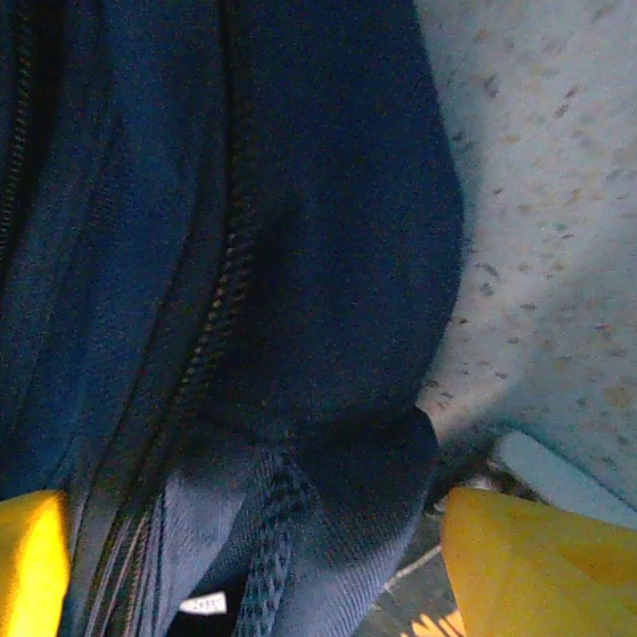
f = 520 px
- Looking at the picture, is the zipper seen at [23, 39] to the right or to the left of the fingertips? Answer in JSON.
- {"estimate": "left"}
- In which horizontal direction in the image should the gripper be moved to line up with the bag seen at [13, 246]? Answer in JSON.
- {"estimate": "left"}
